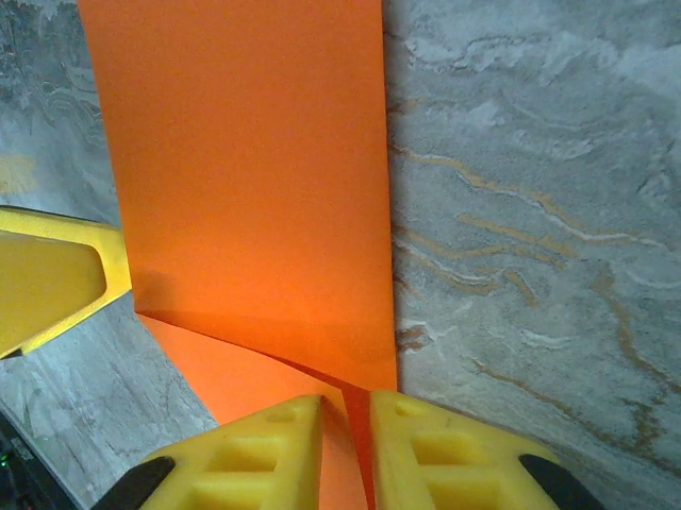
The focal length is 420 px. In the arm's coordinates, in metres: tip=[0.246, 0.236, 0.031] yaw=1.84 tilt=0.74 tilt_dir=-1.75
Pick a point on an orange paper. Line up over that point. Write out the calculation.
Orange paper: at (245, 106)
Going straight down, the gripper lands at: (381, 389)
Gap right in the image ≈ -0.039 m
Gap up in the image ≈ 0.072 m
Image right, in the arm's axes = (cos(yaw), sin(yaw)) = (cos(1.84), sin(1.84)) = (-0.266, 0.964)
Image up, in the arm's axes = (-sin(yaw), cos(yaw)) = (-0.964, -0.266)
Move = gap right × image right + gap up × image up = -0.039 × (-0.266, 0.964) + 0.072 × (-0.964, -0.266) = (-0.059, -0.057) m
New position = tip + move = (0.246, 0.236) + (-0.059, -0.057) = (0.187, 0.179) m
Distance to move = √((-0.059)² + (-0.057)²) = 0.082 m
Lined up already (within 0.02 m)? 0.082 ≥ 0.02, so no
